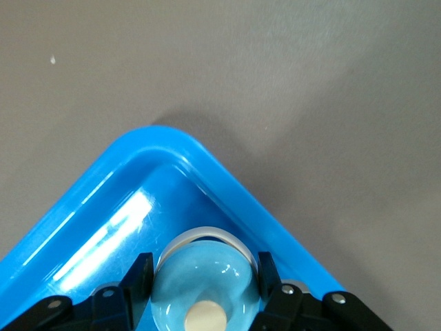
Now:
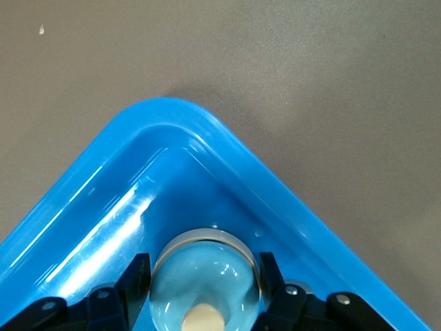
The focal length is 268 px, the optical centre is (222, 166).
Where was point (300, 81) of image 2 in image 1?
[278, 109]
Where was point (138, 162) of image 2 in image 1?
[135, 177]
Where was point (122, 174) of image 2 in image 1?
[121, 188]
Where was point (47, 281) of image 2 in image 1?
[54, 279]
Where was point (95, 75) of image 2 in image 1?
[99, 99]
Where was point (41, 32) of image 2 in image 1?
[52, 61]
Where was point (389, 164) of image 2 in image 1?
[356, 183]
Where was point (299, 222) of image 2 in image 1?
[270, 234]
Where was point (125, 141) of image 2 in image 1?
[123, 162]
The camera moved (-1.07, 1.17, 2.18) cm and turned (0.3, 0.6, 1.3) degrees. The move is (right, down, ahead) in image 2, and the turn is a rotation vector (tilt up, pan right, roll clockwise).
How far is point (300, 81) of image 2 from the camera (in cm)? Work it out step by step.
In image 1: (278, 109)
Lens distortion: small
Without the rotation = (278, 109) rotated by (-0.3, -0.6, -1.3) degrees = (274, 109)
Shift in y = 109 - 81 = 28 px
Pixels from centre = 109 - 166 = -57 px
Depth = (focal length * move down - pixels from centre * move ahead) / shift = (268 * 1.17 - (-57) * 2.18) / 28 = (313.56 - (-124.26)) / 28 = 437.82 / 28 = 15.6 cm
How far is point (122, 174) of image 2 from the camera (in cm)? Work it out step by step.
In image 1: (121, 188)
Lens distortion: small
Without the rotation = (121, 188) rotated by (-0.3, -0.6, -1.3) degrees = (118, 192)
Shift in y = 192 - 174 = 18 px
Pixels from centre = 192 - 166 = 26 px
Depth = (focal length * move down - pixels from centre * move ahead) / shift = (268 * 1.17 - 26 * 2.18) / 18 = (313.56 - 56.68) / 18 = 256.88 / 18 = 14.3 cm
